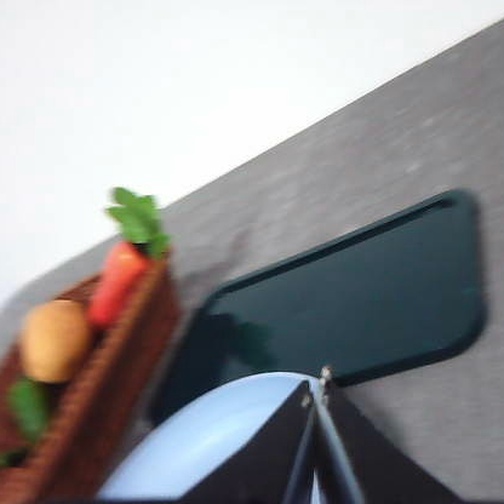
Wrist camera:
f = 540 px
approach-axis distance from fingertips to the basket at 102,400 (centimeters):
21.8
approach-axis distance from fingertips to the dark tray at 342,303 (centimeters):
24.2
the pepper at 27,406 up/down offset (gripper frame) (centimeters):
18.5 down
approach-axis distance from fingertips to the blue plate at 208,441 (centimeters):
17.4
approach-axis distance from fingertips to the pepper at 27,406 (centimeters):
27.7
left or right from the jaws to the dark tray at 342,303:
right
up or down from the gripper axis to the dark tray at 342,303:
down
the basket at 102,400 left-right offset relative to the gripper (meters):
0.151 left
